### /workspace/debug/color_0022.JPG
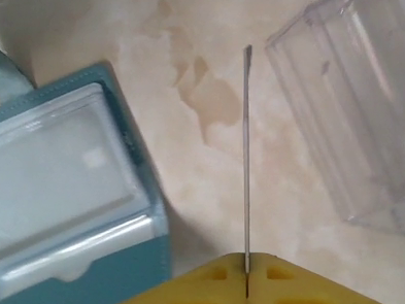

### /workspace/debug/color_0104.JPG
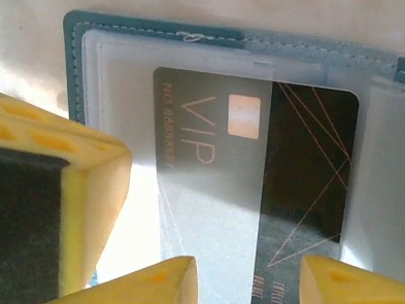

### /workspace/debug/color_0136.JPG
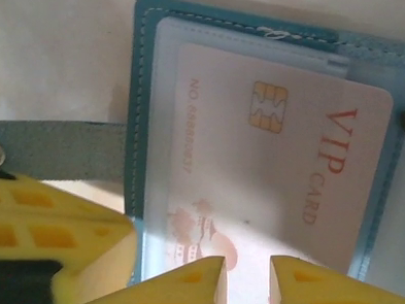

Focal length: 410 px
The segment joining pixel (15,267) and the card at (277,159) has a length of 2.3 in.
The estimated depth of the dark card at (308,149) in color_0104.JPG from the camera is 4.0 in.
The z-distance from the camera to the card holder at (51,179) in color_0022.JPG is 8.6 in.
